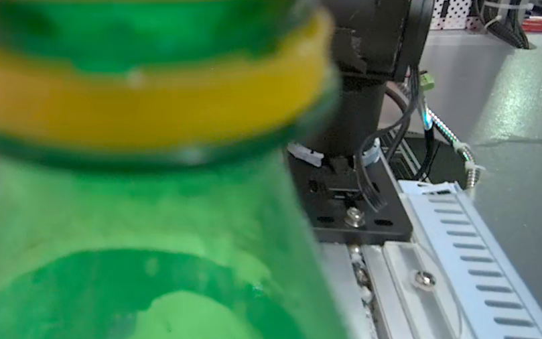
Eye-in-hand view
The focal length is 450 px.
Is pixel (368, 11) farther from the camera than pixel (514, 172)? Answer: no
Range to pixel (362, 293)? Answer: 30 centimeters
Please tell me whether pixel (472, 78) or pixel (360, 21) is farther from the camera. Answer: pixel (472, 78)
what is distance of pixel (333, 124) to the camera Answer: 35 centimeters
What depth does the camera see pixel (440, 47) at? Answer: 65 centimeters
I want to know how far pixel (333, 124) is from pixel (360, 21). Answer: 8 centimeters
